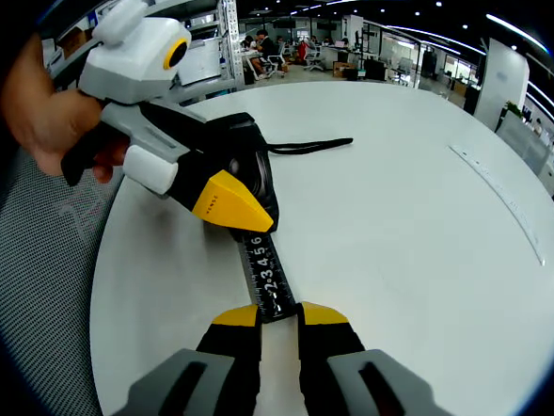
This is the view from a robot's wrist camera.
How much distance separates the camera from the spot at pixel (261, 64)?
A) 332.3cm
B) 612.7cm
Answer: A
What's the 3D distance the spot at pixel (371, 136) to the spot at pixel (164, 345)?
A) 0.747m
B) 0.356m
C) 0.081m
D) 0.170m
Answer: B
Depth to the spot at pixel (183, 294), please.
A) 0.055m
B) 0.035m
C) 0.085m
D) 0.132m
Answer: D
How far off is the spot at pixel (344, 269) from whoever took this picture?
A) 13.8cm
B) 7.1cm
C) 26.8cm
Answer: A
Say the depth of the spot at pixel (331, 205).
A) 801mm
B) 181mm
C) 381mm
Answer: B
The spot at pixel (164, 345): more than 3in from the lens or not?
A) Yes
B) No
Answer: A
